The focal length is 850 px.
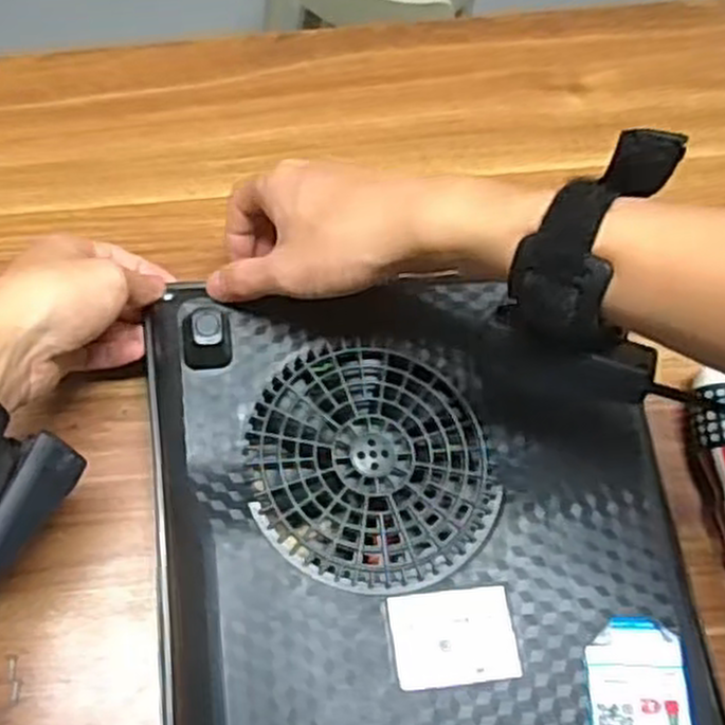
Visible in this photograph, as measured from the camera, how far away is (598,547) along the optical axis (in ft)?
1.394

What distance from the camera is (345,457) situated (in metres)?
0.419

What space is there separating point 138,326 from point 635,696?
0.307 metres

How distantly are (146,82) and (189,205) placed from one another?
104mm

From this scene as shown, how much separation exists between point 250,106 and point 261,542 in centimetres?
31.6

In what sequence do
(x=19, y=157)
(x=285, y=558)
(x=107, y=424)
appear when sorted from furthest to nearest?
1. (x=19, y=157)
2. (x=107, y=424)
3. (x=285, y=558)

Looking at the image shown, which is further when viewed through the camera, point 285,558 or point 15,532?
point 285,558

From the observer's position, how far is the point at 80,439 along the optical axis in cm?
46.8

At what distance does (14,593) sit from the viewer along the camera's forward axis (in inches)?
16.97

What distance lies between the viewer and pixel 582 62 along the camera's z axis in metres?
0.613

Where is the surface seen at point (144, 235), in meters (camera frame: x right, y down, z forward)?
(-0.142, -0.081, 0.526)

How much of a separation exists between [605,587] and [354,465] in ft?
0.419

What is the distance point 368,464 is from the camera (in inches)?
16.51

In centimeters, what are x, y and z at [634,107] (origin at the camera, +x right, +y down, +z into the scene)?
(17.5, -17.1, 60.9)

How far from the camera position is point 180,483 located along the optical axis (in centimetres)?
41.4

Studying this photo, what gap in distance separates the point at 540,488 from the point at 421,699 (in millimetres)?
115

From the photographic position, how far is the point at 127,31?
86.55 inches

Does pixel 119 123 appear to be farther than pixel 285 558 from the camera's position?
Yes

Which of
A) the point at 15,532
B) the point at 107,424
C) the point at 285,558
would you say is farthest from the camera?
the point at 107,424

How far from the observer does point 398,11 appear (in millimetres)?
1025

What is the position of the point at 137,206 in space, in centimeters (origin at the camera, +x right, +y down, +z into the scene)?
(-15.0, -10.1, 53.7)

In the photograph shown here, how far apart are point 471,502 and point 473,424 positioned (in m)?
0.038
